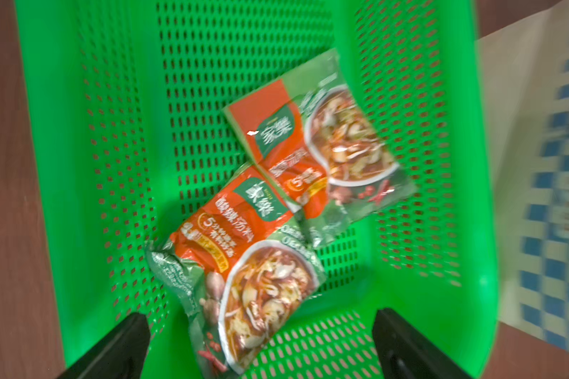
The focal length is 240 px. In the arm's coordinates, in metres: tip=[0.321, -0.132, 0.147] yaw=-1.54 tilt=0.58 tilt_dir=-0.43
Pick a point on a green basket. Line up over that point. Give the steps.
Green basket: at (74, 147)
Spot straight below the gripper: (230, 255)
Offset right in the picture ≈ -0.086 m
Offset up in the picture ≈ 0.067 m
Picture right, in the arm's axes = (cos(yaw), sin(yaw)) = (cos(-1.54), sin(-1.54)) = (0.031, -1.000)
Picture up, in the arm's axes = (-sin(yaw), cos(yaw)) = (1.000, 0.031)
Move = offset right × picture right + offset up × picture up = -0.086 × (0.031, -1.000) + 0.067 × (1.000, 0.031) = (0.064, 0.088) m
Target = tip + move = (0.321, -0.132) + (0.064, 0.088) = (0.385, -0.044) m
Length of the move = √(0.064² + 0.088²) = 0.109 m
Lined up before the move (within 0.02 m)? 0.109 ≥ 0.02, so no
